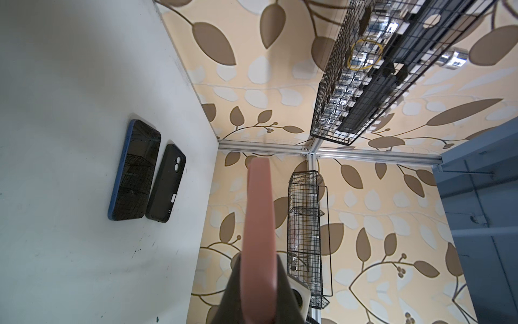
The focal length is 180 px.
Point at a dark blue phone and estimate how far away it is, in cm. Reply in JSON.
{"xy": [134, 173], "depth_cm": 29.3}
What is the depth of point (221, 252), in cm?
68.1
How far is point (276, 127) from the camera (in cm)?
69.0
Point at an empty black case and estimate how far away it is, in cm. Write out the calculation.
Pixel: (168, 185)
Endpoints: (155, 220), (177, 147)
Size in the image = √((177 − 155)² + (220 − 147)²) = 76 px
Actual size ≈ 15.5 cm
Depth = focal length × actual size / size in the image = 180 × 15.5 / 76 = 36.7 cm
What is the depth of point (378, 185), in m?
0.76
